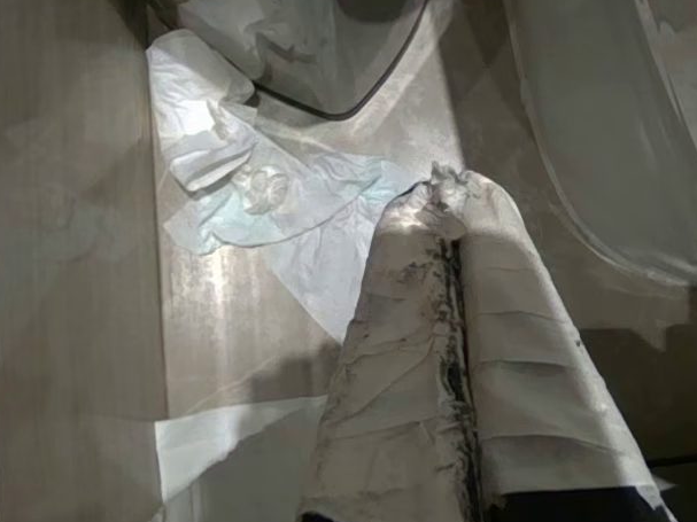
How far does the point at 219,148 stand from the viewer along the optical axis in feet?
2.152

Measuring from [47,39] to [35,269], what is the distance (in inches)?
6.09

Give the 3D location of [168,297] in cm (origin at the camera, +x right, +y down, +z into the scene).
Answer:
(-16.3, 3.4, 68.5)

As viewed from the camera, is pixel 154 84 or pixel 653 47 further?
pixel 154 84

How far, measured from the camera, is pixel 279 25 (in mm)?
489

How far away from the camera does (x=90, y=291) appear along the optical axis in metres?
0.538

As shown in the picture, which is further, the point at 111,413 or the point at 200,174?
the point at 200,174

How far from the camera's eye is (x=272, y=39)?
0.540 metres

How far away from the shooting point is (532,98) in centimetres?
70.0

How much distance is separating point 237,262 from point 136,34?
22.2 centimetres

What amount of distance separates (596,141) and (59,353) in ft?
1.547

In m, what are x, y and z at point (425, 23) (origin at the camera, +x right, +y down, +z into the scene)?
(0.072, -0.224, 0.709)

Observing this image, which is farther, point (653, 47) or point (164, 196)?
point (164, 196)

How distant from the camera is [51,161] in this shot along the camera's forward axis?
49.2 centimetres

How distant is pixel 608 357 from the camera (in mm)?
668

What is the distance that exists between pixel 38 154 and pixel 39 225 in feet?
0.147

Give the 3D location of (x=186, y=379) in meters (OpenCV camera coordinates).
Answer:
(-0.145, 0.106, 0.676)

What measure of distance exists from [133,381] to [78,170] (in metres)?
0.176

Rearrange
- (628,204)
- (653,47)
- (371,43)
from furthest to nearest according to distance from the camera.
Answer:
(628,204) → (371,43) → (653,47)

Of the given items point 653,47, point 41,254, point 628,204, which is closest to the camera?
point 653,47

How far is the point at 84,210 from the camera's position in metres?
0.535

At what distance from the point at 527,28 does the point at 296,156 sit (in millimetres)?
247

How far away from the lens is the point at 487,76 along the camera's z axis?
0.705 meters
